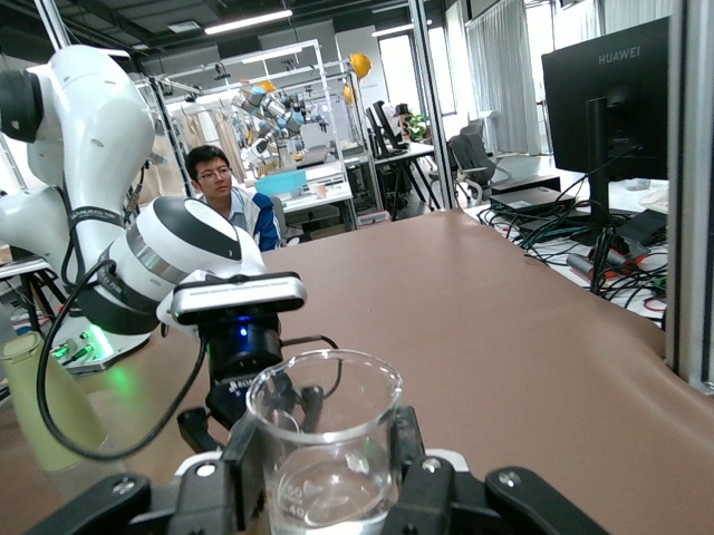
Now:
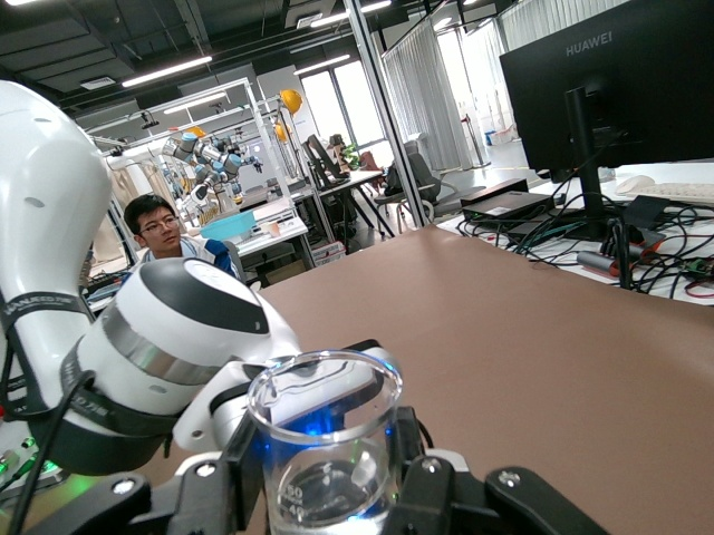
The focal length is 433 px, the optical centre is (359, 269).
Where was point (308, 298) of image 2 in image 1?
[329, 258]
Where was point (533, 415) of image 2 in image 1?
[463, 380]
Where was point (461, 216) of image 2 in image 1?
[488, 204]
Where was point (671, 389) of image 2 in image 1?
[577, 379]
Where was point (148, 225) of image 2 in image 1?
[204, 173]
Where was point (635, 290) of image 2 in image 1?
[600, 296]
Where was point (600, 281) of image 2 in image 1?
[576, 283]
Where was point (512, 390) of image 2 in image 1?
[456, 359]
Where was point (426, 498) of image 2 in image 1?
on the gripper
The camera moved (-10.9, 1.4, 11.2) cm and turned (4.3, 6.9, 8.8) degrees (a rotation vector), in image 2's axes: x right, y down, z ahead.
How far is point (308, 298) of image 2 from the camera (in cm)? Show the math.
In image 1: (329, 258)
Lens distortion: small
Corrected for the turn = (329, 258) rotated by (-4.3, -6.9, -8.8) degrees = (277, 299)
Shift in x = 277 − 308 = -31 px
Pixels from centre = 277 − 359 = -82 px
Depth = (focal length × move right − pixels from centre × move ahead) / shift = (433 × (-10.9) − (-82) × 11.2) / (-31) = (-4719.7 − (-918.4)) / (-31) = -3801.3 / (-31) = 122.6 cm
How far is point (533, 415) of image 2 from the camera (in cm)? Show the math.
In image 1: (463, 380)
Lens distortion: small
Corrected for the turn = (463, 380) rotated by (-4.3, -6.9, -8.8) degrees = (429, 399)
Shift in x = 429 − 533 = -104 px
Pixels from centre = 429 − 359 = 70 px
Depth = (focal length × move right − pixels from centre × move ahead) / shift = (433 × (-10.9) − 70 × 11.2) / (-104) = (-4719.7 − 784) / (-104) = -5503.7 / (-104) = 52.9 cm
